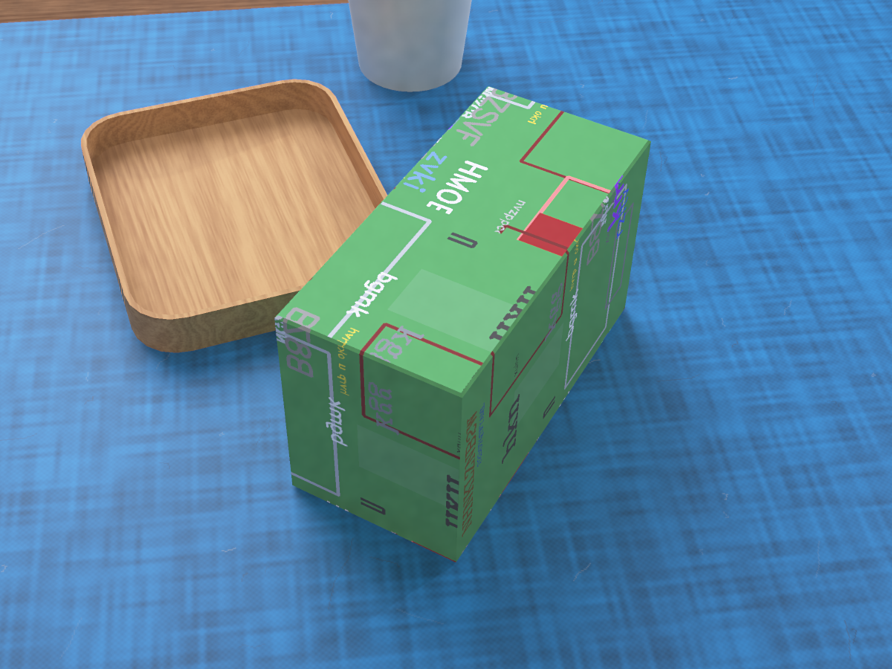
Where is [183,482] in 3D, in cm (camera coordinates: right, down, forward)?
(-8.4, 4.8, 43.0)

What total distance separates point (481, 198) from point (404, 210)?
2.4 cm

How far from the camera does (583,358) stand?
1.508ft

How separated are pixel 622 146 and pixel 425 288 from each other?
0.092 meters

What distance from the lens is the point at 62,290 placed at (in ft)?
1.612

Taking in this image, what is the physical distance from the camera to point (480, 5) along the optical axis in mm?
630

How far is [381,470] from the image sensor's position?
15.65 inches

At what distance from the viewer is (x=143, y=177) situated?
0.533 meters

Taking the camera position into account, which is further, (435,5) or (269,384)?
(435,5)

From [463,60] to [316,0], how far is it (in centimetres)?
179.0

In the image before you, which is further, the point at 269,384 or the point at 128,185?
the point at 128,185

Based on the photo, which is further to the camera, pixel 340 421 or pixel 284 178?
pixel 284 178

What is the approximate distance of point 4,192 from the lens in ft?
1.737

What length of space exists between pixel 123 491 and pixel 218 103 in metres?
0.191

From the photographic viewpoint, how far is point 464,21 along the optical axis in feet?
1.869

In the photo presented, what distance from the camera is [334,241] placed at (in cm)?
50.8

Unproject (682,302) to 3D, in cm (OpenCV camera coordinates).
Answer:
(8.7, -1.2, 49.2)
